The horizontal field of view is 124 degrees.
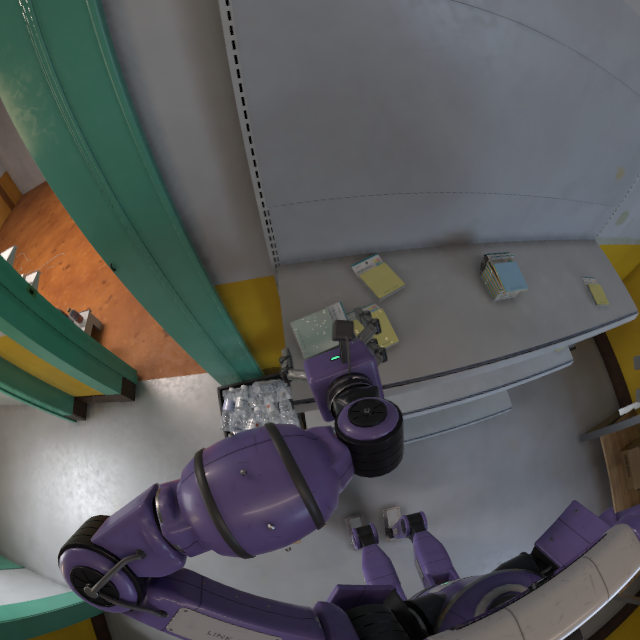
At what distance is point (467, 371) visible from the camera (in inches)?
21.94

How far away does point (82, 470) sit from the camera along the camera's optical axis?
1.405m

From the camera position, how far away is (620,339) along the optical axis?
4.887 feet

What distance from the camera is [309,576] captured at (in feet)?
3.846

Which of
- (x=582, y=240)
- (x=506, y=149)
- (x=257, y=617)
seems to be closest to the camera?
(x=257, y=617)

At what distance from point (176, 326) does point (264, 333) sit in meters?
0.355

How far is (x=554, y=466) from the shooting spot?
1.358 metres

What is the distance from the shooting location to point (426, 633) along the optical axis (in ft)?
0.733

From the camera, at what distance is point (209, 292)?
86.2cm

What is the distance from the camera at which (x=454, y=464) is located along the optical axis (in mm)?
1456

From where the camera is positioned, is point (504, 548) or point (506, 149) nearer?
point (506, 149)

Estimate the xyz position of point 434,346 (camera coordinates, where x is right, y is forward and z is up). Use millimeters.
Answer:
(239, 583, -55)

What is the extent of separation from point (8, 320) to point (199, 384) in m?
1.211

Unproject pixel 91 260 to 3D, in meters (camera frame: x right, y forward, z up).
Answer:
(-2.357, 2.368, 0.614)

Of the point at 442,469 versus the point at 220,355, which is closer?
the point at 220,355

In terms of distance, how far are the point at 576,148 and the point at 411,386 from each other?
0.717m

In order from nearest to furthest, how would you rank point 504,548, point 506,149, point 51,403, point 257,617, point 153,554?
point 153,554 < point 257,617 < point 506,149 < point 504,548 < point 51,403

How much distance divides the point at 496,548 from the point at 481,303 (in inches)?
64.30

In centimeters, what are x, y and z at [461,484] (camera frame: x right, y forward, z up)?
(82.0, 139.2, -95.3)

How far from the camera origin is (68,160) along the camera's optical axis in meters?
0.394

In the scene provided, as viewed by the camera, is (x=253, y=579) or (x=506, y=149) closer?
(x=506, y=149)

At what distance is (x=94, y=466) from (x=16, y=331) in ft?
3.864

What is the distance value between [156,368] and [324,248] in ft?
5.490
